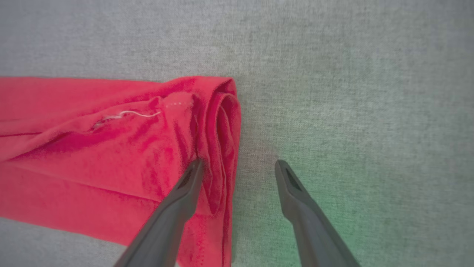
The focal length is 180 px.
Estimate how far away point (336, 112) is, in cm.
10.3
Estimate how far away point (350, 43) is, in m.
0.105
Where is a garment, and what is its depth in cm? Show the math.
Pixel: (102, 139)
Endpoints: (120, 80), (120, 243)
Size in the image = 243 - 80 = 163 px
Actual size ≈ 10.9 cm
Depth = focal length × actual size / size in the image = 180 × 10.9 / 163 = 12.0 cm
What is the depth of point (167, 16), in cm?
12.7
